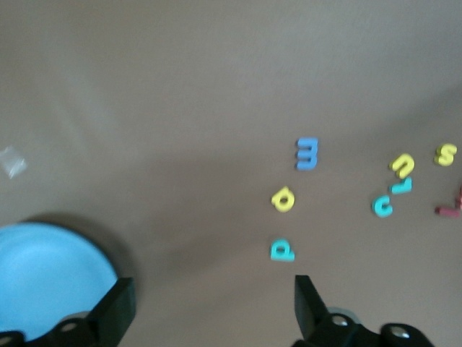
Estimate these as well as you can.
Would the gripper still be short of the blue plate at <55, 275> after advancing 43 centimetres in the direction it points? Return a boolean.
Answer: False
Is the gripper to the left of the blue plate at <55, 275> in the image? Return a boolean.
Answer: False
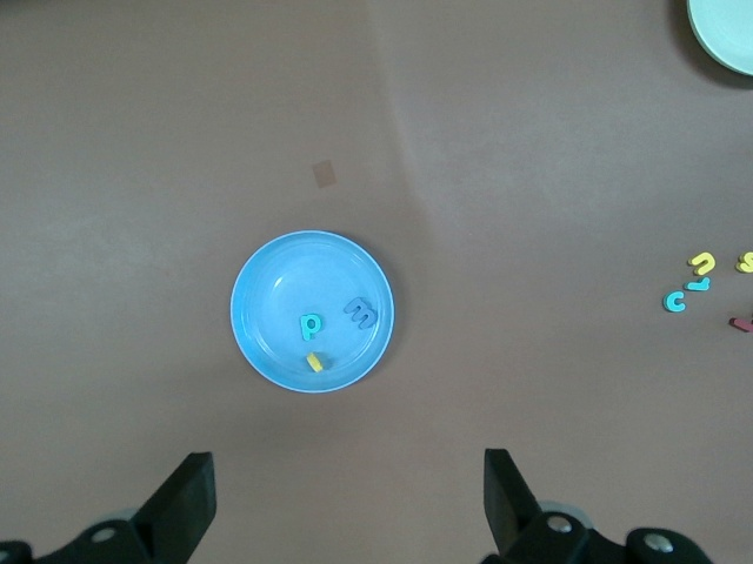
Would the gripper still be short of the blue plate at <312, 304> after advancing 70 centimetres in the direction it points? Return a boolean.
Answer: False
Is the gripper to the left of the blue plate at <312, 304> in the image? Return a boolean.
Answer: False
